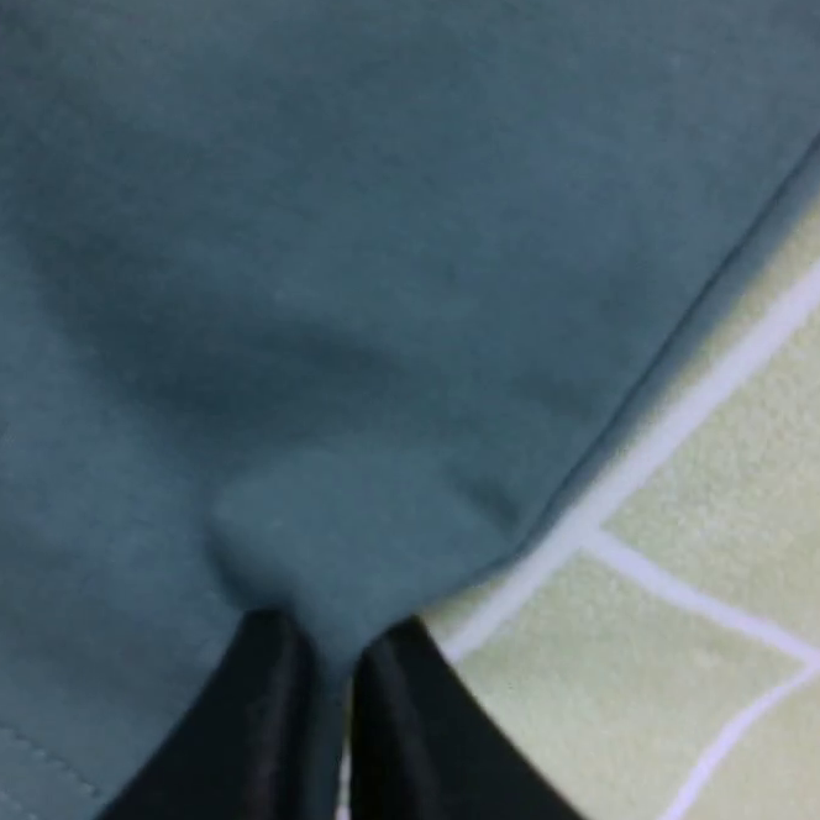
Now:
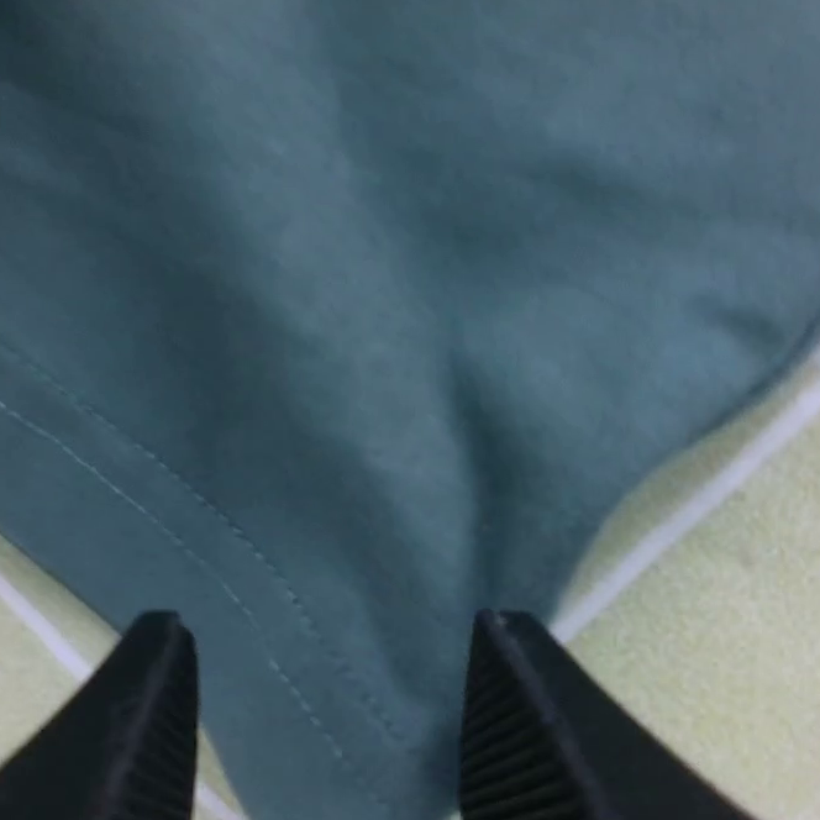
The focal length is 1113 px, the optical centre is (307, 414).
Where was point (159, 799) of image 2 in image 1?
on the gripper
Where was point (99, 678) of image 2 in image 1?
on the gripper
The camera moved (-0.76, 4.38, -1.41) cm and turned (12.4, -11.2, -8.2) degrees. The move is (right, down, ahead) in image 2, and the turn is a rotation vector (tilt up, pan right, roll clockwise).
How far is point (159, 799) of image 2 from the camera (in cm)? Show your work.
Same point in image 1: it moves with the camera, so can't triangulate
Estimated depth ≈ 9.5 cm
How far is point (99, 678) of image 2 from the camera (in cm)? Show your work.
Same point in image 1: it moves with the camera, so can't triangulate
Estimated depth ≈ 9.8 cm
